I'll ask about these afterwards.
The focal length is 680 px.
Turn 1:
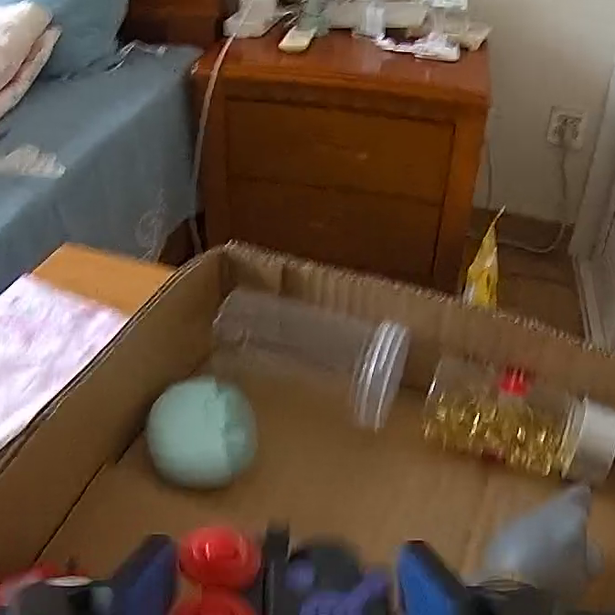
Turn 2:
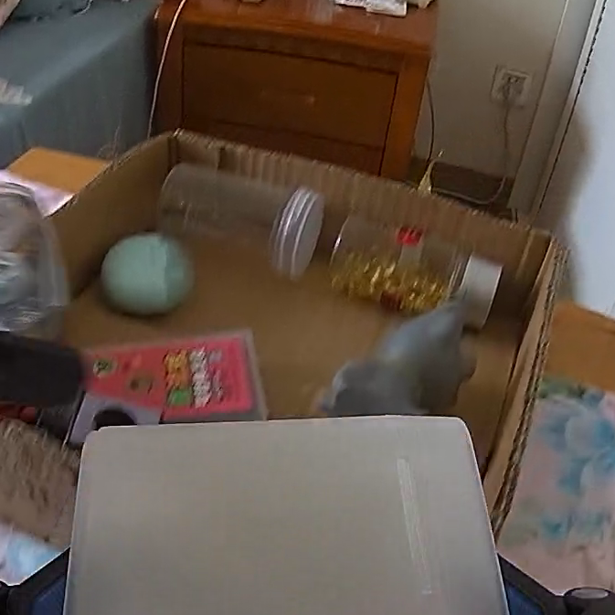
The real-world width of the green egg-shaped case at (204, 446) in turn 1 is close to five centimetres.
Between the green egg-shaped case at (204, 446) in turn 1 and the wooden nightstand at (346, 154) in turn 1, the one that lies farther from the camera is the wooden nightstand.
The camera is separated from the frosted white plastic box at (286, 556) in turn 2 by eleven centimetres.
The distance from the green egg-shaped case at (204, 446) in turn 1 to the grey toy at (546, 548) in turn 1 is fifteen centimetres.
